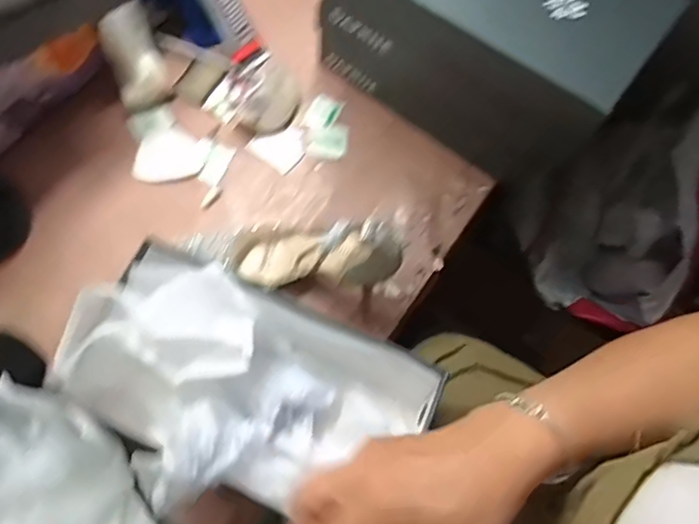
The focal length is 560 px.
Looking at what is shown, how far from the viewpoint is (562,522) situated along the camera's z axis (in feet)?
1.076

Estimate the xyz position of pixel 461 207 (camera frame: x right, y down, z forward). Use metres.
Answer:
(0.122, -0.061, 0.639)

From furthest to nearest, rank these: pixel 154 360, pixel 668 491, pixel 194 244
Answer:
pixel 194 244 → pixel 154 360 → pixel 668 491

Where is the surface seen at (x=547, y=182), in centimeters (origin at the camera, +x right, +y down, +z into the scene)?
(24.8, -10.1, 73.0)

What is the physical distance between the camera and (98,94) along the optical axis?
66.4 centimetres

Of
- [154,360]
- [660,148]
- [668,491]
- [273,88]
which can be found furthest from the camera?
[660,148]

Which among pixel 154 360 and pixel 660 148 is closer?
pixel 154 360

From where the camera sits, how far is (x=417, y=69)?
569 mm

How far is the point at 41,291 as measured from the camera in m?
0.570

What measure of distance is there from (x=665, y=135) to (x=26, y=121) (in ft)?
2.754

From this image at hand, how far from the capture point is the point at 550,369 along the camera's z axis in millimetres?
1068

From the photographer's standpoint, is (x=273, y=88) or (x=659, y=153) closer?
(x=273, y=88)

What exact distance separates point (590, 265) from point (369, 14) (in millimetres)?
528

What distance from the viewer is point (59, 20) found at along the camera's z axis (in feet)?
1.843

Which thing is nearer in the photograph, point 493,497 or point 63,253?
point 493,497

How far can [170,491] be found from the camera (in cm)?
38.2

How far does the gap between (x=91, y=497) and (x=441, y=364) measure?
35.4 centimetres

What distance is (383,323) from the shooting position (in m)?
0.587

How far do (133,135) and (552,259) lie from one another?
630 millimetres

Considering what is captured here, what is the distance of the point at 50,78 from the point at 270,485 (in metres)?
0.485

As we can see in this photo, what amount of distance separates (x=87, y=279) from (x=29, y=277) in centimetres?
6.6

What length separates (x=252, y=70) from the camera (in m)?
0.679

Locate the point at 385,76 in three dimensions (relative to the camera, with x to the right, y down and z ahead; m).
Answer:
(0.037, -0.202, 0.611)
